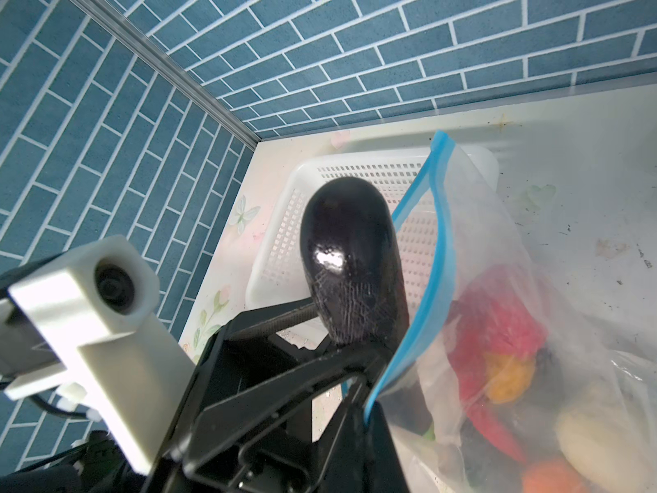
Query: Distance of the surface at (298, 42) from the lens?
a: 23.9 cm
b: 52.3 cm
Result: b
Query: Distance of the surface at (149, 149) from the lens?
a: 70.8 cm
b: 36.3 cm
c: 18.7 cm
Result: a
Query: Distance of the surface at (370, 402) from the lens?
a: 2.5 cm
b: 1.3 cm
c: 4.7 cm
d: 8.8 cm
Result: d
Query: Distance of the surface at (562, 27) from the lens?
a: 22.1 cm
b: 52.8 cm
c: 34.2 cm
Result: c
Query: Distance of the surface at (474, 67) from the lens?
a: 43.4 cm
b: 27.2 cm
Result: a
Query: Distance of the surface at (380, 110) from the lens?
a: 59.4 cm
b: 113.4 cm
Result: a
